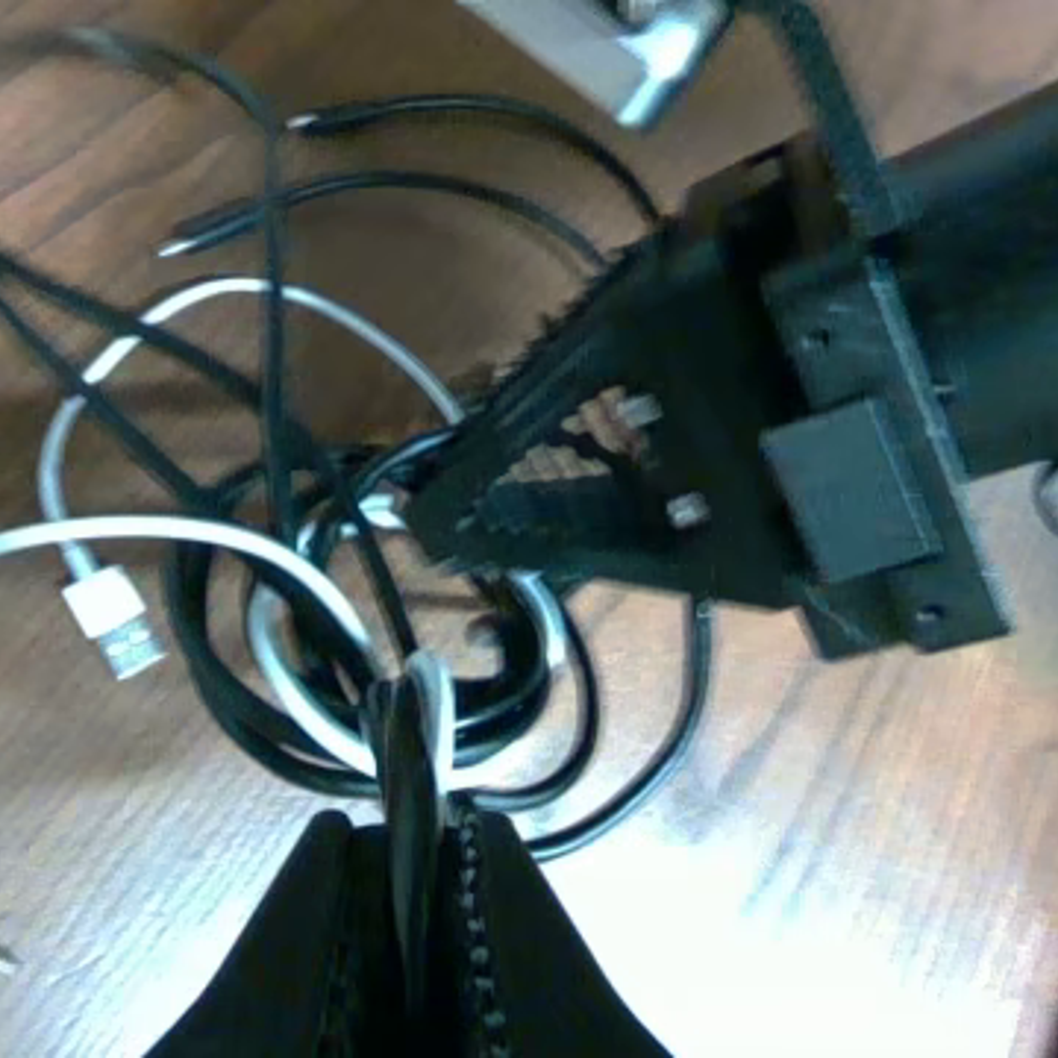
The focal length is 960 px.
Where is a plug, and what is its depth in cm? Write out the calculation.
Position in the image: (101, 598)
Edges: (90, 576), (142, 668)
Size in the image = sqrt((142 - 90)**2 + (668 - 576)**2) = 106 px
Physical size ~ 2.6 cm
Distance = focal length * physical size / size in the image = 960 * 2.6 / 106 = 23.5 cm
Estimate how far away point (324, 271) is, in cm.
27.8
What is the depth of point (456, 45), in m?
0.310
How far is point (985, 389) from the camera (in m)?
0.141
